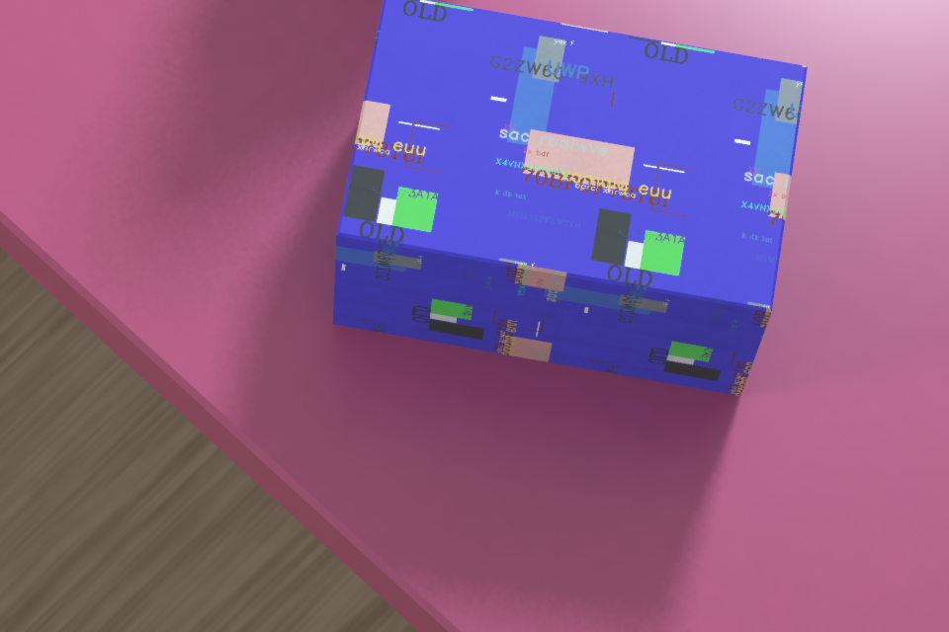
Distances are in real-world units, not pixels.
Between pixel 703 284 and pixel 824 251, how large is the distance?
91mm

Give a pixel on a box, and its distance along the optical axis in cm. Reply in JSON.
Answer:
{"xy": [567, 195], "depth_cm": 92.9}

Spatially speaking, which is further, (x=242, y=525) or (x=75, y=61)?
(x=242, y=525)

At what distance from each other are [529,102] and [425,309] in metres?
0.07

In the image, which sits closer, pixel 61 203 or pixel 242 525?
pixel 61 203

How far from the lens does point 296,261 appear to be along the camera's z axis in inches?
39.04

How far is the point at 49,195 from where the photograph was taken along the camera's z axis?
995mm

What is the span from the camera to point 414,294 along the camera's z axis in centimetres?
95.2

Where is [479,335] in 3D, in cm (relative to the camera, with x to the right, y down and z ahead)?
(0.2, 0.6, 97.3)

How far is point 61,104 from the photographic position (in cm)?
100.6

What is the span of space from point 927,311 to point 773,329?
0.05 metres

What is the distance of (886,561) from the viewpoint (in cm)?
96.7

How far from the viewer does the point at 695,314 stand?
0.93 m

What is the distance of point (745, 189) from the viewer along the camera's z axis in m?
0.93

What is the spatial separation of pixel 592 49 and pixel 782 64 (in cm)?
5.4

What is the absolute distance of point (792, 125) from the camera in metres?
0.94

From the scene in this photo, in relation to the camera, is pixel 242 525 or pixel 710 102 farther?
pixel 242 525

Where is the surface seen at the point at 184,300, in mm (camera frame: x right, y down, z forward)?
(-85, -4, 985)
